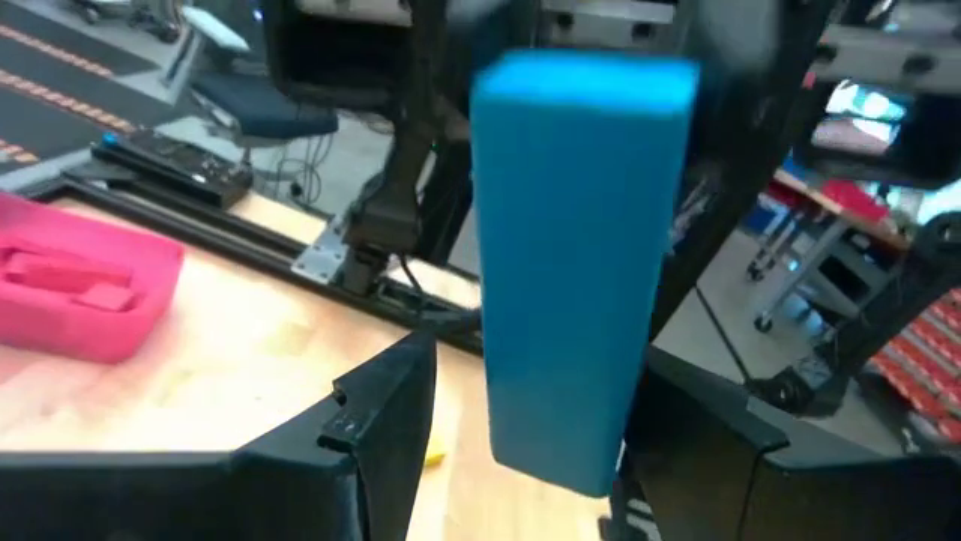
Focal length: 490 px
Question: Is the blue block at x=578, y=113 positioned less than 40mm from the arm's fingertips?
Answer: no

Question: Does the end effector need a leftward or rightward shift to align with the red plastic tray at x=84, y=313?
Answer: left

Question: If the end effector travels 100mm straight along where it's pointed, does it stop short of the red plastic tray at x=84, y=313?
Answer: yes

